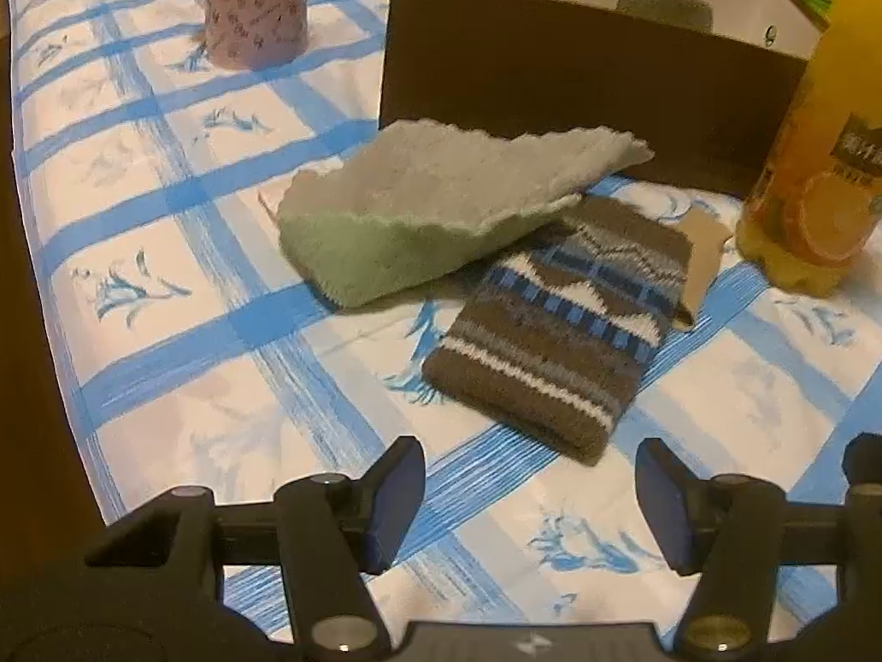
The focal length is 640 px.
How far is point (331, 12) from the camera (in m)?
0.53
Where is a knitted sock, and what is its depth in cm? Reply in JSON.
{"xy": [551, 345], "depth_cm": 29.5}
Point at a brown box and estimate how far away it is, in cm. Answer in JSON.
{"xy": [523, 21], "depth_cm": 34.4}
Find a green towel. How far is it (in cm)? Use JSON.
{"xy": [428, 195], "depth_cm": 31.5}
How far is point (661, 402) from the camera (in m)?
0.31
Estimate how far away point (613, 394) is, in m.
0.29
